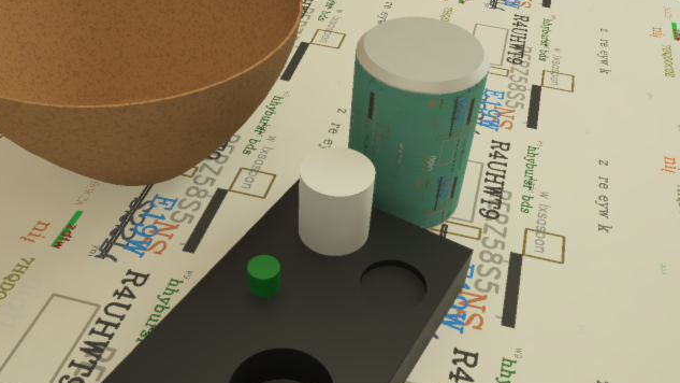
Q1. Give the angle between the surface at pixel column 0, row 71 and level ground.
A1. 58°

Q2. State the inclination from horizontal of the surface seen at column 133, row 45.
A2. 52°

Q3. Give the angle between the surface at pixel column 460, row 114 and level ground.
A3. 90°

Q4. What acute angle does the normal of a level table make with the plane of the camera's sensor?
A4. 42°

